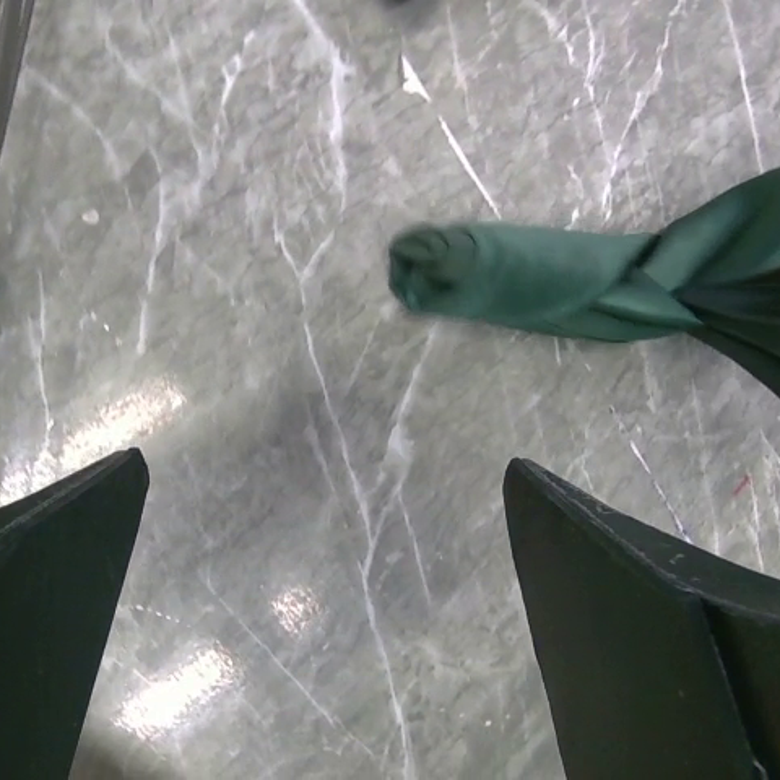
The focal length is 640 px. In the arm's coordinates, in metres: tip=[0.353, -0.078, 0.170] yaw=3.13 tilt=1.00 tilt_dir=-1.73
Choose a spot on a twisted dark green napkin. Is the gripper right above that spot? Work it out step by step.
Twisted dark green napkin: pixel (751, 275)
Where the gripper would land: (265, 464)
Offset right in the image ≈ 0.214 m
Offset up in the image ≈ 0.087 m
Image right, in the arm's axes = (cos(yaw), sin(yaw)) = (cos(3.13), sin(3.13)) = (-1.000, 0.012)
Image up, in the arm's axes = (-sin(yaw), cos(yaw)) = (-0.012, -1.000)
Move = offset right × image right + offset up × image up = 0.214 × (-1.000, 0.012) + 0.087 × (-0.012, -1.000) = (-0.215, -0.084) m
New position = tip + move = (0.353, -0.078) + (-0.215, -0.084) = (0.138, -0.162) m
Length of the move = √((-0.215)² + (-0.084)²) = 0.231 m
Lined up (within 0.02 m)? 0.231 ≥ 0.02, so no
